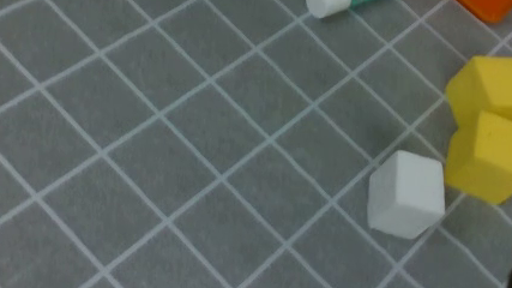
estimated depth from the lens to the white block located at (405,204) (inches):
14.1
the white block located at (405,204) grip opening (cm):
3.9
